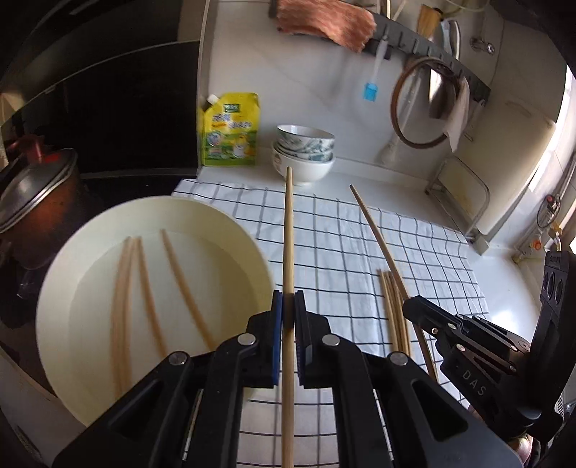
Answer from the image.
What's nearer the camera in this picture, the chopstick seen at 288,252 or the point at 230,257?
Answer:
chopstick seen at 288,252
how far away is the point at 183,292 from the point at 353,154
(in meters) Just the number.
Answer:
0.501
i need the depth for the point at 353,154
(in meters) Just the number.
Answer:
0.523
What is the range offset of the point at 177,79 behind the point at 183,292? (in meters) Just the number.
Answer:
0.054
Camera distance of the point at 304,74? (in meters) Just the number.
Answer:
0.373
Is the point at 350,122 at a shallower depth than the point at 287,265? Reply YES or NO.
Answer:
NO
